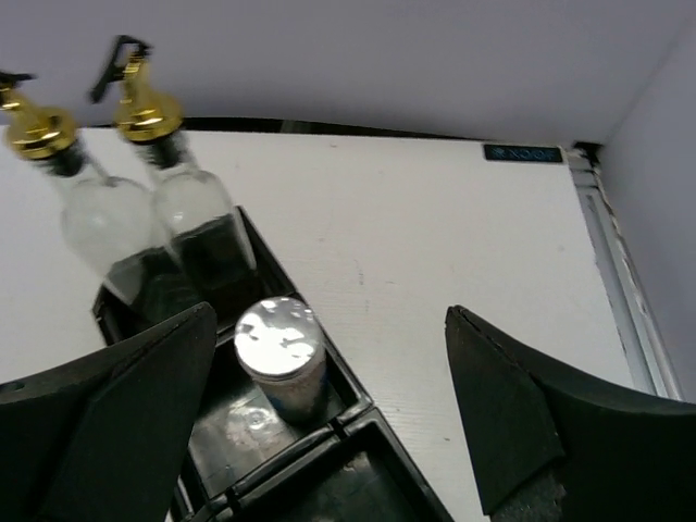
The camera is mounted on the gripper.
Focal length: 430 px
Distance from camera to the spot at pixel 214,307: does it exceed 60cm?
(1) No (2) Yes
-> (1) No
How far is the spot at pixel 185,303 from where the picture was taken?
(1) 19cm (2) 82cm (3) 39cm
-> (3) 39cm
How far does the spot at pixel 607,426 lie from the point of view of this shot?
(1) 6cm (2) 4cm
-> (1) 6cm
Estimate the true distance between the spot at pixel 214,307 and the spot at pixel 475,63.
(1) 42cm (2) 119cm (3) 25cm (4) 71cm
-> (1) 42cm
